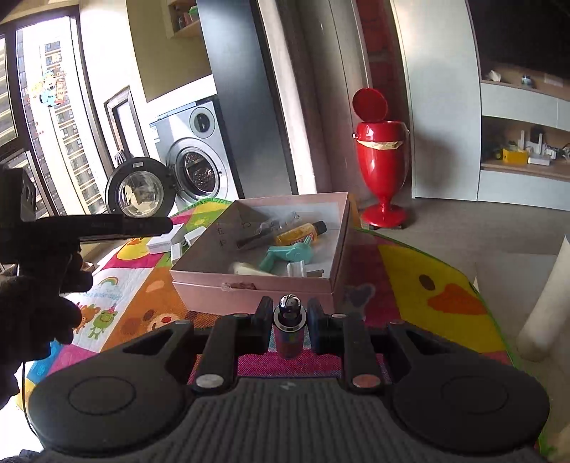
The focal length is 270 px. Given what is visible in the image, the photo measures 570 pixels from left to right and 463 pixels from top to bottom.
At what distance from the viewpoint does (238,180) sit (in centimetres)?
149.4

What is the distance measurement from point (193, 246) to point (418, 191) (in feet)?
5.13

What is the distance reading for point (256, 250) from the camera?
41.9cm

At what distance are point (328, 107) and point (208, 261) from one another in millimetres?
1217

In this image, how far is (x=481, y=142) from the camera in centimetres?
118.6

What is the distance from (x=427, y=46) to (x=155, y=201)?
2008 mm

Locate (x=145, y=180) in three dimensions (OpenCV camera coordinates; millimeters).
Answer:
(-992, -419, 1623)

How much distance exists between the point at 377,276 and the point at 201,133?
1388 millimetres

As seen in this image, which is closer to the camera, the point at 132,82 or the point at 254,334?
the point at 254,334

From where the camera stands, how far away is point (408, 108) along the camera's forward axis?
1.29 meters

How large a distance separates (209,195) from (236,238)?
1.31 meters

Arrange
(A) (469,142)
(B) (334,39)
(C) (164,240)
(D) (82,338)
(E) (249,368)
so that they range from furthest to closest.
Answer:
(A) (469,142)
(B) (334,39)
(C) (164,240)
(D) (82,338)
(E) (249,368)

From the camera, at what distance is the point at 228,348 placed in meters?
0.07

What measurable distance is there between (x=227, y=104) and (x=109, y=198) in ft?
3.14

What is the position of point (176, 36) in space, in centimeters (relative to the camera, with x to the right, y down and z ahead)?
(-87.1, -158.5, 146.7)

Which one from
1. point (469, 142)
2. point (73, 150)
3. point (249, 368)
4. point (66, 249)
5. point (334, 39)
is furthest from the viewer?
point (73, 150)

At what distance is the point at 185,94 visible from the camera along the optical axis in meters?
1.31

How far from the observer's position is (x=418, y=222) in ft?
4.45

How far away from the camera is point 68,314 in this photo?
0.554 feet

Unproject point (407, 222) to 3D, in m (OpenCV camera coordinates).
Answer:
(0.662, -0.102, 1.380)

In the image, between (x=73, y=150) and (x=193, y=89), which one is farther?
(x=73, y=150)

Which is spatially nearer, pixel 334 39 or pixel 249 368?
pixel 249 368

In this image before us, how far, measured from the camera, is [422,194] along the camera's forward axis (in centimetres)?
153.9
